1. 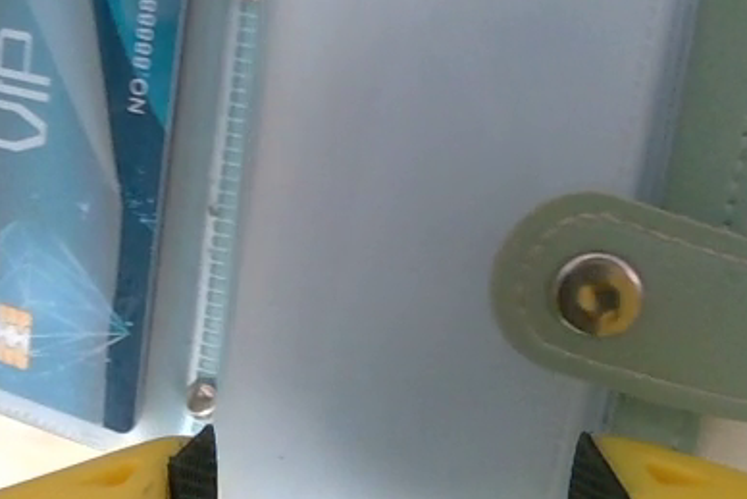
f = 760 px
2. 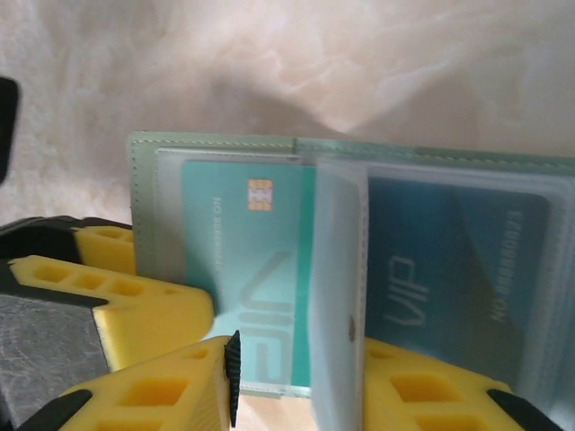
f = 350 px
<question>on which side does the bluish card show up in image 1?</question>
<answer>left</answer>
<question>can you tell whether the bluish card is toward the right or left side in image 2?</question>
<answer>right</answer>
